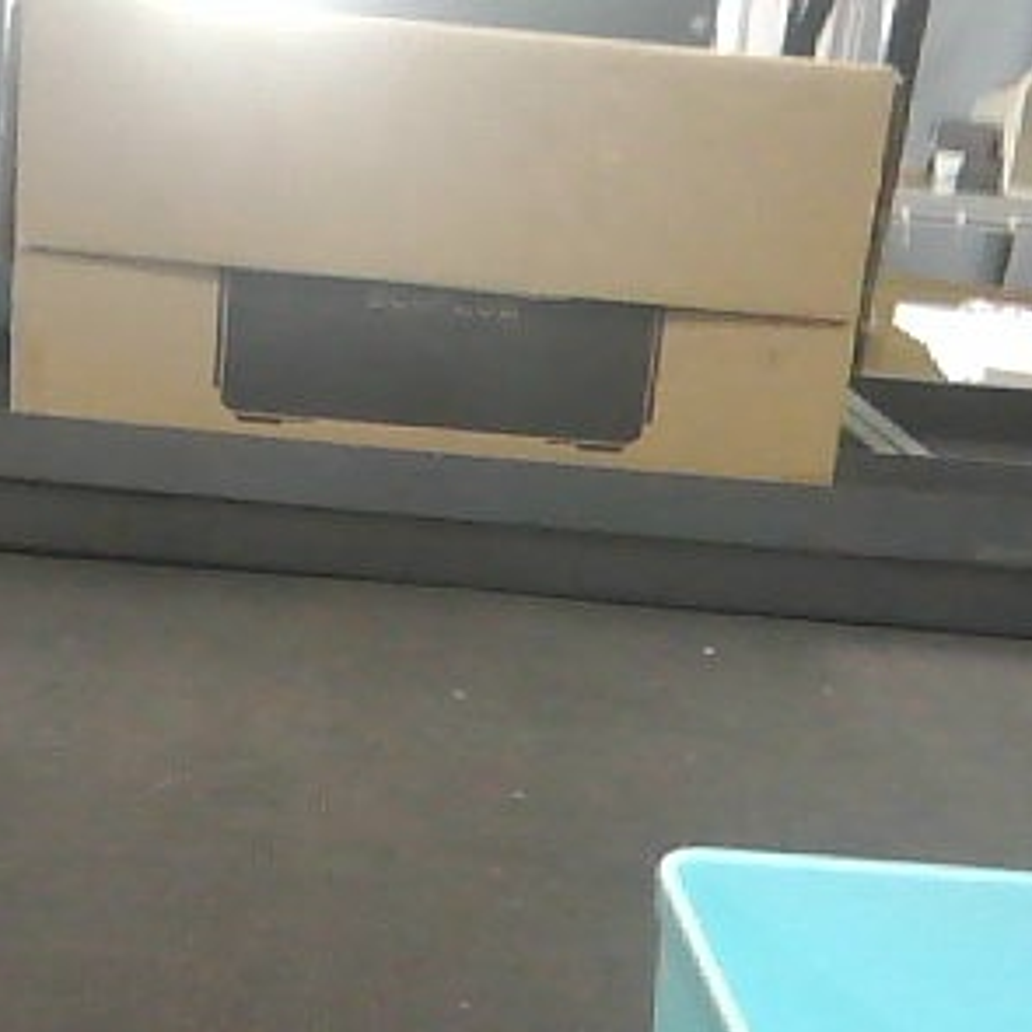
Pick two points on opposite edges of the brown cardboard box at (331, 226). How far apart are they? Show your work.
Physical size ≈ 46.1 cm
Edges: (14, 196), (860, 277)
Apparent size = sqrt((860 - 14)^2 + (277 - 196)^2) = 850 px
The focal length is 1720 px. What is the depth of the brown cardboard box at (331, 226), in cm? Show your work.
Distance = focal length * physical size / apparent size = 1720 * 46.1 / 850 = 93.3 cm
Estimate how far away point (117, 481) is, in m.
0.952
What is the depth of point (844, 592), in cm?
97.7
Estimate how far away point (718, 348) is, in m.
0.957
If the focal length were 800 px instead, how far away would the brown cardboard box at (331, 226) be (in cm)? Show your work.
Distance = focal length * physical size / apparent size = 800 * 46.1 / 850 = 43.4 cm
